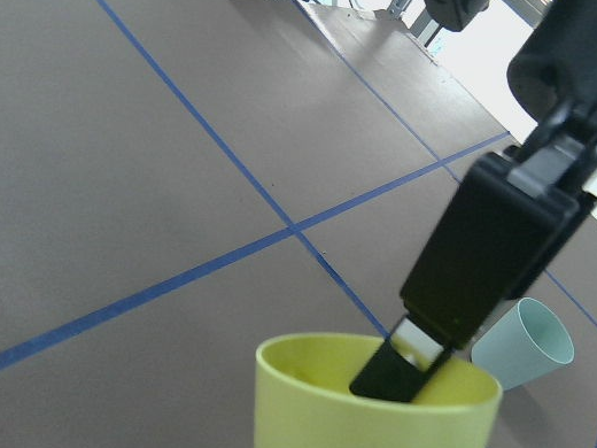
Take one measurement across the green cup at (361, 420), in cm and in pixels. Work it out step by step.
Physical size ≈ 8.0 cm
Opposite edges: (255, 420), (493, 420)
Size in the image = 493 - 255 = 238 px
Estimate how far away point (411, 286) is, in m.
0.192
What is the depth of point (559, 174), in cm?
17.1
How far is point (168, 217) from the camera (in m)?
0.463
